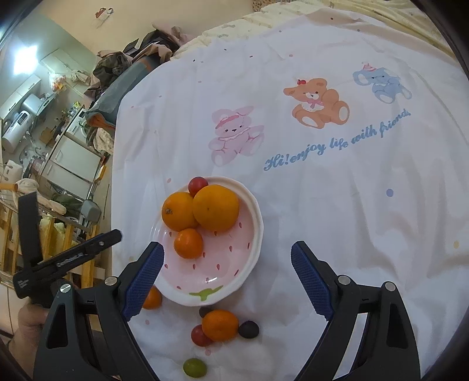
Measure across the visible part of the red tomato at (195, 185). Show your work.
Real size ≈ 3.1 cm
Edges: (188, 191), (204, 178)
Size in the image = √((204 − 188)² + (191 − 178)²) = 21 px
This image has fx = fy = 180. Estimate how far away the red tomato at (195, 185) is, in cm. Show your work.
Depth = focal length × real size / size in the image = 180 × 3.1 / 21 = 26.6 cm
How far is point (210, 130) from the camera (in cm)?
35.7
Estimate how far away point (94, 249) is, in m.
0.15
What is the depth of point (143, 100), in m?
0.48
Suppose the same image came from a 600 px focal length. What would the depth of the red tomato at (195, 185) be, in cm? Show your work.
Depth = focal length × real size / size in the image = 600 × 3.1 / 21 = 88.6 cm
